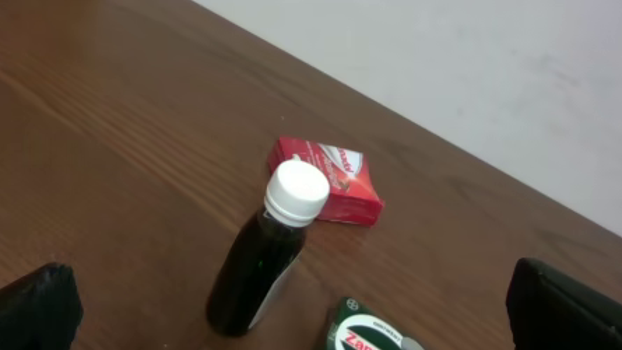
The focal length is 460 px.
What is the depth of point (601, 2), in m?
0.495
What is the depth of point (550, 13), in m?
0.517
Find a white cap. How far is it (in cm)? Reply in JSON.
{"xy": [297, 195], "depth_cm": 21.7}
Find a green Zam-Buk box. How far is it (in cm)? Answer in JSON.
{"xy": [368, 349], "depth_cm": 26.3}
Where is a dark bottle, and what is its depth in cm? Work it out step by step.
Location: (269, 244)
Opposite edges: (238, 234), (292, 263)
Size in the image = sqrt((292 - 238)**2 + (263 - 234)**2) = 61 px
True size ~ 3.2 cm
Depth = focal length * true size / size in the image = 460 * 3.2 / 61 = 24.1 cm
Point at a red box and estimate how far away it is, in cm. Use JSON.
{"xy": [355, 205], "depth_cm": 37.6}
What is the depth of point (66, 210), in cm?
29.7
